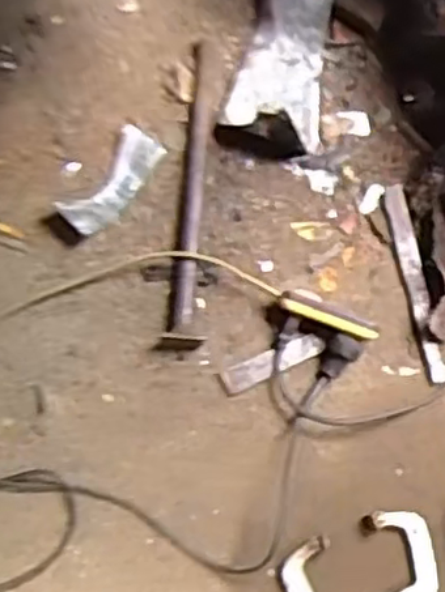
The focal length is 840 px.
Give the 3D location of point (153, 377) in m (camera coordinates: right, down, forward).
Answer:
(-0.077, 0.091, 0.939)

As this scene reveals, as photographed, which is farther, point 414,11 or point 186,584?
point 414,11

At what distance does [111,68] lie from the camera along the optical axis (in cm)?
103.5

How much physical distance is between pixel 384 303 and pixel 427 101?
25.5 centimetres

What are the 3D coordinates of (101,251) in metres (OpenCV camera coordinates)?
(-0.138, -0.050, 0.973)

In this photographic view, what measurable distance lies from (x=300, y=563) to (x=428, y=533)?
0.466 ft

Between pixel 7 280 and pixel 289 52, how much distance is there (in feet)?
1.42

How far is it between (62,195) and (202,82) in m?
0.22

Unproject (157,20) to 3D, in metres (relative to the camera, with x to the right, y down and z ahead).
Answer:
(-0.078, -0.332, 1.050)

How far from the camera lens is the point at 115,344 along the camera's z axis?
94.7 centimetres

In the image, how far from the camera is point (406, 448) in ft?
3.04

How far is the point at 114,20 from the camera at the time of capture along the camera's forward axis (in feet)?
3.44

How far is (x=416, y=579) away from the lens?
874 mm

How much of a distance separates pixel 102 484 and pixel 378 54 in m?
0.61

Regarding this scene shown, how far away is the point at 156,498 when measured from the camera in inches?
35.67

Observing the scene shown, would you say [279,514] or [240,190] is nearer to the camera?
[279,514]

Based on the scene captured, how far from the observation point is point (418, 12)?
1059mm

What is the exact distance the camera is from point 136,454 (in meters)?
0.92

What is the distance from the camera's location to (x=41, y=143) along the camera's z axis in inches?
39.69

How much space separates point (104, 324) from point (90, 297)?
0.04 m

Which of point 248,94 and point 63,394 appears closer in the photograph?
point 63,394
